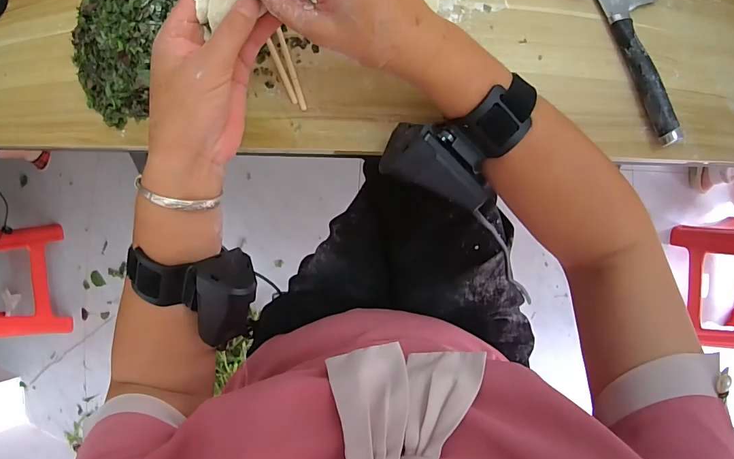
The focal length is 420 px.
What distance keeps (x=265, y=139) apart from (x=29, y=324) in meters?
1.063

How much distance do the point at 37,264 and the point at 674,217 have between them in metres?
1.817

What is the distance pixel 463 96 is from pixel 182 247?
20.2 centimetres

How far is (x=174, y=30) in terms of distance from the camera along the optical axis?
0.718 feet

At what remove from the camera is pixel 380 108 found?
312mm

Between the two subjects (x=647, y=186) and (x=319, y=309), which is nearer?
(x=319, y=309)

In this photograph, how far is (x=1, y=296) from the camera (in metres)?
1.007

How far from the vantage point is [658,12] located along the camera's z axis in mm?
299

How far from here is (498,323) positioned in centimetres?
45.1

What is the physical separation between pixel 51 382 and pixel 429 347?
135.6 centimetres

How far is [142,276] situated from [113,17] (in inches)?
8.58

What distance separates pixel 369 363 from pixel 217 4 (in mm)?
261

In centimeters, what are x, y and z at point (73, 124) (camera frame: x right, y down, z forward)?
(-27.4, -9.1, 31.5)

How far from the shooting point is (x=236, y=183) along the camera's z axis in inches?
40.36

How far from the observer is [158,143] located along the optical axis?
0.228m

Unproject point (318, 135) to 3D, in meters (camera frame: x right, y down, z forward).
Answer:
(-0.037, -0.072, 0.314)

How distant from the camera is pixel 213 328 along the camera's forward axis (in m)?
0.267

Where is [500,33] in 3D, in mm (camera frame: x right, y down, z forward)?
(117, -154, 308)

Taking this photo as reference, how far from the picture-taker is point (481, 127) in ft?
0.799
